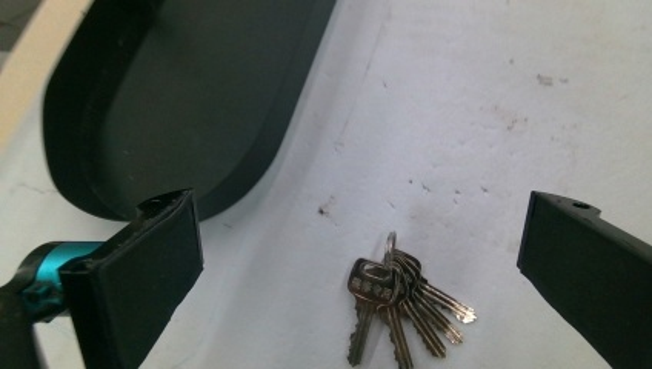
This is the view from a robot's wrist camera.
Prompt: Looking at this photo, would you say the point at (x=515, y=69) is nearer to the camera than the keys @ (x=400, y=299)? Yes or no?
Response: No

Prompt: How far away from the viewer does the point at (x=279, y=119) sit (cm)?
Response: About 19.3 centimeters from the camera.

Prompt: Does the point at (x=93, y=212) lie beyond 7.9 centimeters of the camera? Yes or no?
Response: Yes

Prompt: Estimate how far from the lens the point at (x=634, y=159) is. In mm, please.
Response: Its depth is about 171 millimeters.

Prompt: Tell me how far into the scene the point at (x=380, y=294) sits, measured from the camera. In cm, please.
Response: About 16.6 centimeters.

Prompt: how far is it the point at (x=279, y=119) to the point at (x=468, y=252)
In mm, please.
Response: The distance is about 126 millimeters.

